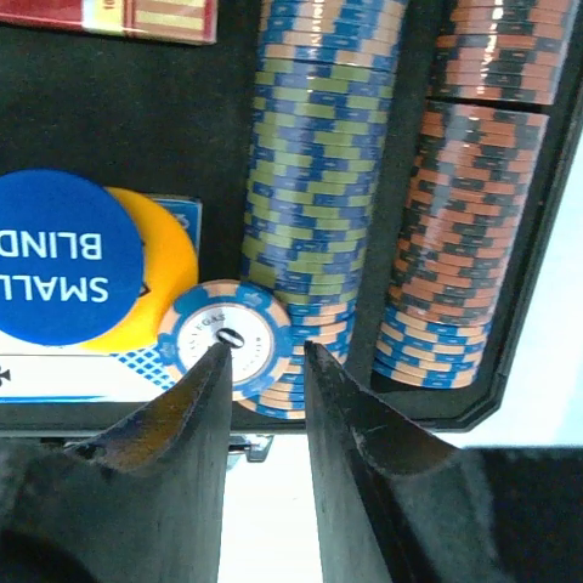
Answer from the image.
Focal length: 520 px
Distance from the fingertips to the blue chip at (44, 237): 7 centimetres.
